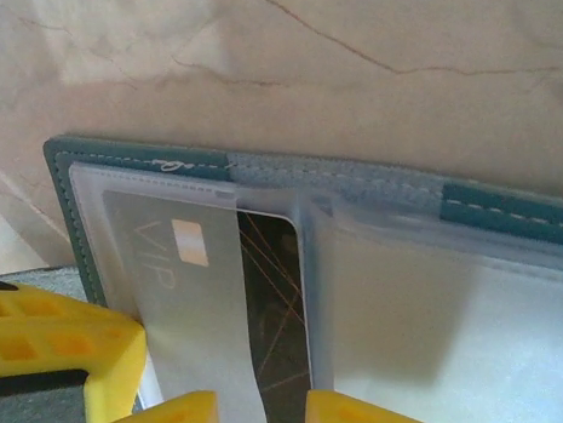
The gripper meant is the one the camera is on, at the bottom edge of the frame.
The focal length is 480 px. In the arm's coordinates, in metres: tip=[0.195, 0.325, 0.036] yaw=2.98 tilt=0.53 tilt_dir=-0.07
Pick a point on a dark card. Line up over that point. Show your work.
Dark card: pixel (277, 319)
Spot straight below the gripper: (300, 359)
Error right in the picture ~ -0.006 m
Error up in the picture ~ 0.010 m
Picture right, in the arm's axes = (cos(yaw), sin(yaw)) = (cos(2.98), sin(2.98)) = (-0.987, 0.161)
Picture up, in the arm's axes = (-sin(yaw), cos(yaw)) = (-0.161, -0.987)
Move = error right * picture right + error up * picture up = -0.006 * (-0.987, 0.161) + 0.010 * (-0.161, -0.987) = (0.004, -0.011) m
Goal = tip + move = (0.195, 0.325) + (0.004, -0.011) = (0.199, 0.314) m
Length of the move = sqrt(0.004**2 + (-0.011)**2) = 0.012 m
Already lined up (within 0.02 m)? 0.012 < 0.02, so yes
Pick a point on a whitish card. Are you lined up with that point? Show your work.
Whitish card: pixel (181, 307)
Spot straight below the gripper: (300, 359)
Error right in the picture ~ -0.034 m
Error up in the picture ~ 0.002 m
Picture right, in the arm's axes = (cos(yaw), sin(yaw)) = (cos(2.98), sin(2.98)) = (-0.987, 0.161)
Picture up, in the arm's axes = (-sin(yaw), cos(yaw)) = (-0.161, -0.987)
Move = error right * picture right + error up * picture up = -0.034 * (-0.987, 0.161) + 0.002 * (-0.161, -0.987) = (0.033, -0.007) m
Goal = tip + move = (0.195, 0.325) + (0.033, -0.007) = (0.228, 0.318) m
Length of the move = sqrt(0.033**2 + (-0.007)**2) = 0.034 m
Lined up (within 0.02 m)? 0.034 >= 0.02, so no
